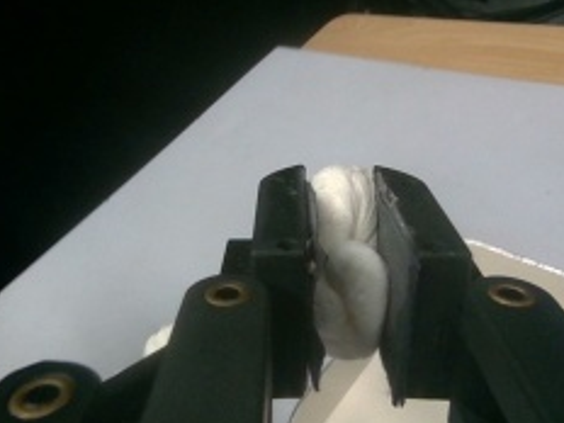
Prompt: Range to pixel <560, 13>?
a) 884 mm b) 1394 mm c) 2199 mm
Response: b)

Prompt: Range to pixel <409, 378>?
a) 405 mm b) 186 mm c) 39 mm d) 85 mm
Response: d)

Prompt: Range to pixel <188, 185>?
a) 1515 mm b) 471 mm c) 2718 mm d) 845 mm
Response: b)

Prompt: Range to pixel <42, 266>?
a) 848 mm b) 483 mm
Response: b)

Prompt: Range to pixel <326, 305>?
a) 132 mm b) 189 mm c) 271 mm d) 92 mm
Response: d)

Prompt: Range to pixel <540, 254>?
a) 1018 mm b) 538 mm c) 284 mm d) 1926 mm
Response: c)

